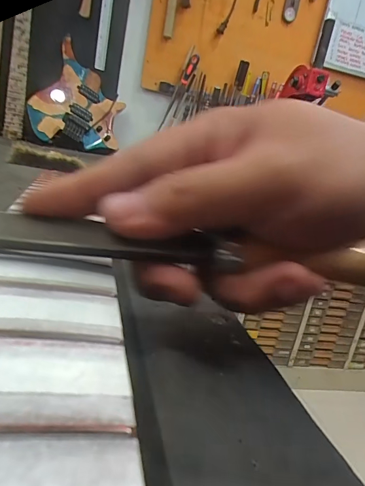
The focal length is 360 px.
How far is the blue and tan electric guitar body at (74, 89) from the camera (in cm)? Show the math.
Edges: (69, 35), (69, 138)
True span ≈ 33.3 cm
Span in pixels = 138 - 35 = 103 px
Depth = focal length * true span / span in pixels = 360 * 33.3 / 103 = 116.4 cm
